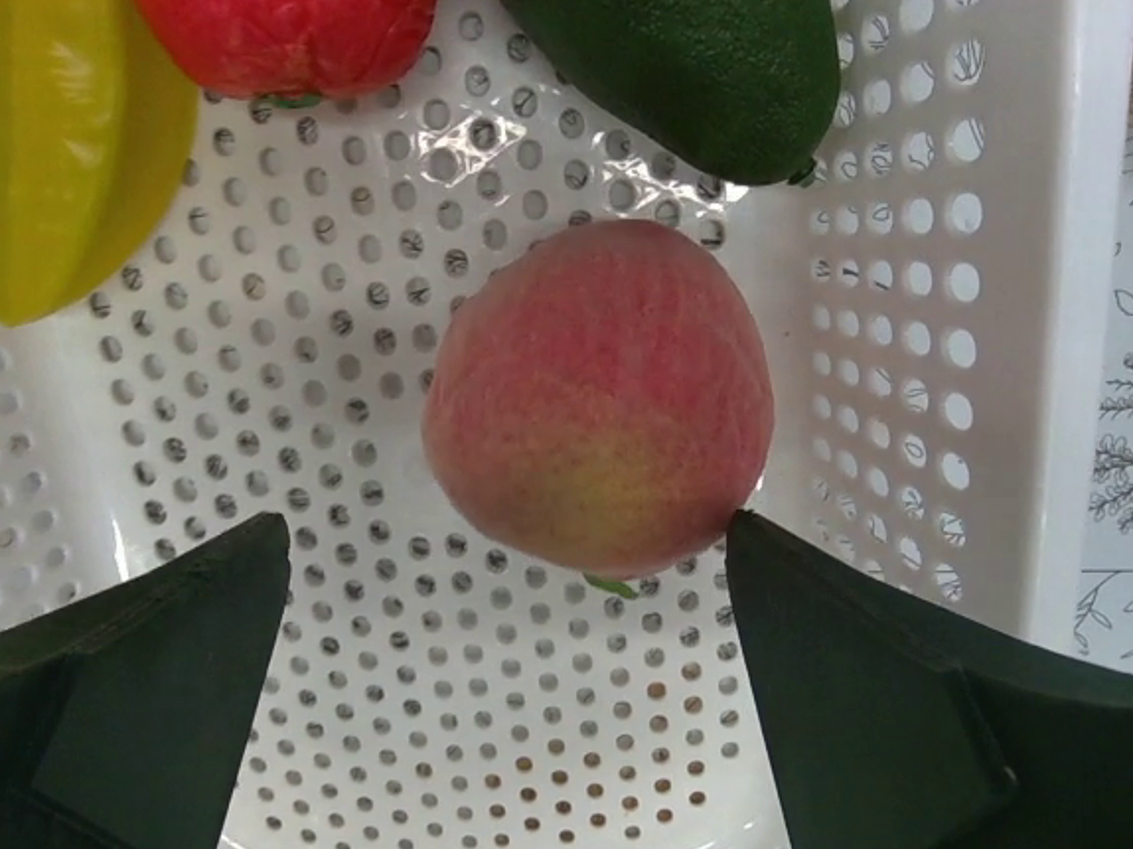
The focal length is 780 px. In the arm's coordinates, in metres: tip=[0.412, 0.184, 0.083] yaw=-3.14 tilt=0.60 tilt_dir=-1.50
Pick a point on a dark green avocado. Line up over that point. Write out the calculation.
Dark green avocado: pixel (707, 48)
Going straight down, the gripper lands at: (506, 532)
Error right in the picture ≈ 0.035 m
Error up in the picture ≈ 0.087 m
Picture right, in the arm's axes = (cos(yaw), sin(yaw)) = (cos(-3.14), sin(-3.14)) = (-1.000, -0.002)
Picture up, in the arm's axes = (-sin(yaw), cos(yaw)) = (0.002, -1.000)
Move = error right × picture right + error up × picture up = 0.035 × (-1.000, -0.002) + 0.087 × (0.002, -1.000) = (-0.035, -0.087) m
New position = tip + move = (0.412, 0.184) + (-0.035, -0.087) = (0.377, 0.097) m
Distance to move = √((-0.035)² + (-0.087)²) = 0.094 m
Already lined up (within 0.02 m)? 0.094 ≥ 0.02, so no
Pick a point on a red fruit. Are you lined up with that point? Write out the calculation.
Red fruit: pixel (599, 425)
Going straight down, the gripper lands at: (506, 532)
Error right in the picture ≈ 0.017 m
Error up in the picture ≈ 0.024 m
Picture right, in the arm's axes = (cos(yaw), sin(yaw)) = (cos(-3.14), sin(-3.14)) = (-1.000, -0.002)
Picture up, in the arm's axes = (-sin(yaw), cos(yaw)) = (0.002, -1.000)
Move = error right × picture right + error up × picture up = 0.017 × (-1.000, -0.002) + 0.024 × (0.002, -1.000) = (-0.017, -0.024) m
New position = tip + move = (0.412, 0.184) + (-0.017, -0.024) = (0.395, 0.160) m
Distance to move = √((-0.017)² + (-0.024)²) = 0.029 m
Lined up (within 0.02 m)? 0.029 ≥ 0.02, so no
